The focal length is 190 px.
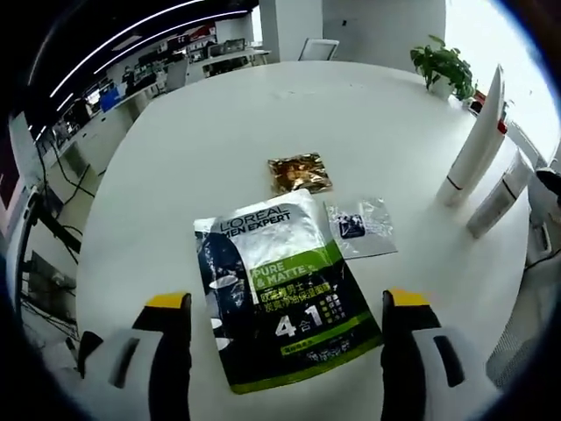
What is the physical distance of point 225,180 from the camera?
210mm

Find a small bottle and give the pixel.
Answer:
[501,195]

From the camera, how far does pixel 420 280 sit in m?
0.125

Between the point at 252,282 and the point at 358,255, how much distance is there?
90 millimetres

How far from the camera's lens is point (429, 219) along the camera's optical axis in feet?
0.525

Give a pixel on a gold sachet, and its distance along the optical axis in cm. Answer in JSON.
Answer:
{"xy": [300, 172], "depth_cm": 20.7}

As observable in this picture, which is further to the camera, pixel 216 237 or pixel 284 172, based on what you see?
pixel 284 172

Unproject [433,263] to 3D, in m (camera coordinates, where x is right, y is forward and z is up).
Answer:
(0.143, 0.131, -0.051)

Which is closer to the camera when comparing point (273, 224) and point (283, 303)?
point (283, 303)

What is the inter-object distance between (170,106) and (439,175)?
722mm

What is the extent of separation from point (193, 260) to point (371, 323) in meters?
0.159

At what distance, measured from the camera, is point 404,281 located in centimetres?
12.7

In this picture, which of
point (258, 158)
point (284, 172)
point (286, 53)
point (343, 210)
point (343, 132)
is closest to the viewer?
point (343, 210)

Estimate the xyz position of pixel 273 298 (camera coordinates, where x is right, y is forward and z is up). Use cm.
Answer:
(-0.8, 12.7, -6.6)

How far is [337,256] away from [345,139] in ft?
0.594

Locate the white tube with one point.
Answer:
[478, 140]

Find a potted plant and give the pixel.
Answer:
(445, 66)

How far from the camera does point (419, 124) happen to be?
0.964ft

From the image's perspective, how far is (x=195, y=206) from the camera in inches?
7.45

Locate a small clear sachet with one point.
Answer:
(361, 226)

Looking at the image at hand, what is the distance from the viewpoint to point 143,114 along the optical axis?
48.7 centimetres

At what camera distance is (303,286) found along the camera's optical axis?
0.433 ft
